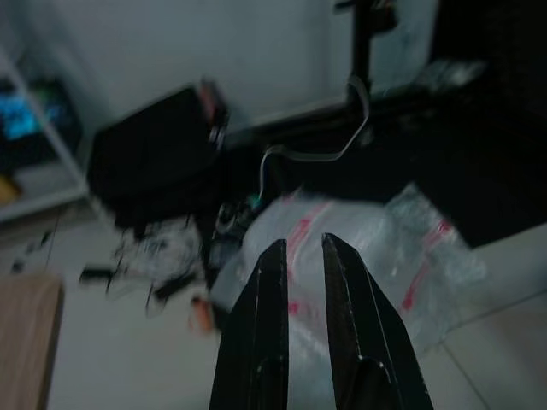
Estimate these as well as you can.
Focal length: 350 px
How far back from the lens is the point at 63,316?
It's roughly 1037 mm from the lens.
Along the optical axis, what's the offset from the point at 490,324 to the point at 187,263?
About 197 mm further away.
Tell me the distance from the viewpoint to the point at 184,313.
Roughly 1014 mm from the viewpoint.
